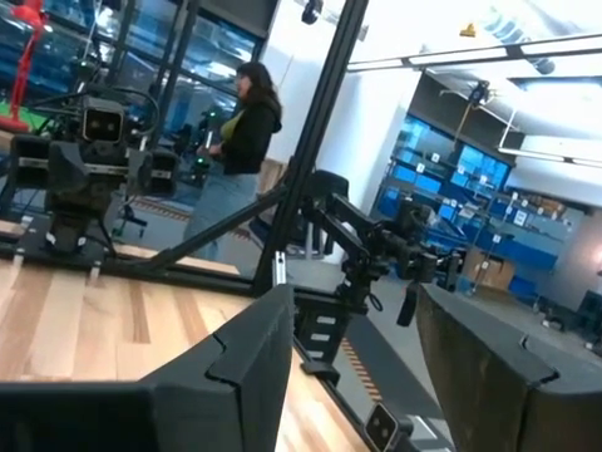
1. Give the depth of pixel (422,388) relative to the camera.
7.9 feet.
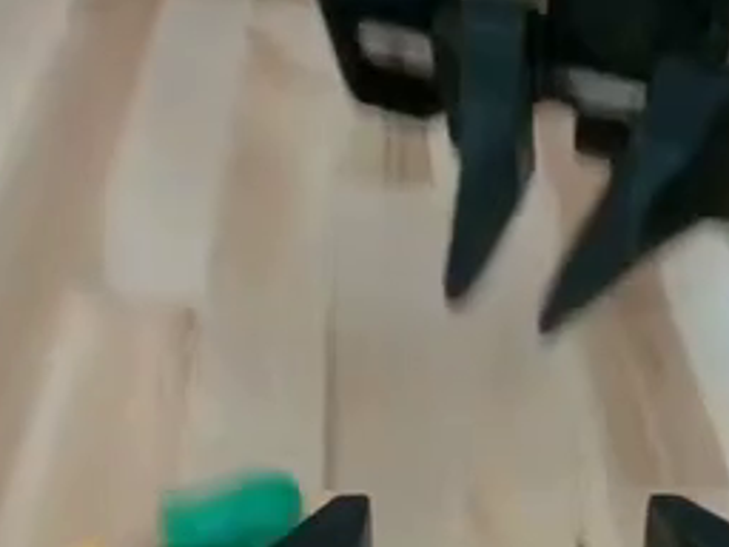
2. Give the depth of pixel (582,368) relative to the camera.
1.1 feet.
